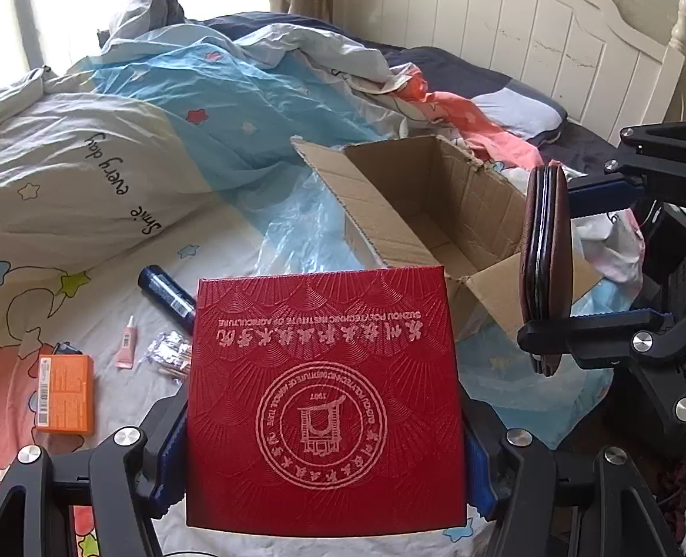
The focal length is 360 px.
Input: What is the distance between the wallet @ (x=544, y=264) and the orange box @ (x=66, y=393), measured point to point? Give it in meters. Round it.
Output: 0.48 meters
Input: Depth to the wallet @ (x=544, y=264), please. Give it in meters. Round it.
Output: 0.10 meters
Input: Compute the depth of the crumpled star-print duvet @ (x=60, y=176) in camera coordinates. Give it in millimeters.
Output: 392 millimeters
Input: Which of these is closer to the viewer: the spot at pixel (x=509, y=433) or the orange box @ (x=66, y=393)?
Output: the spot at pixel (x=509, y=433)
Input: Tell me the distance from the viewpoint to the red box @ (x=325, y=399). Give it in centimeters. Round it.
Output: 8 centimeters
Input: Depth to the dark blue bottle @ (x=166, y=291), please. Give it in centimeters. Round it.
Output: 45 centimeters
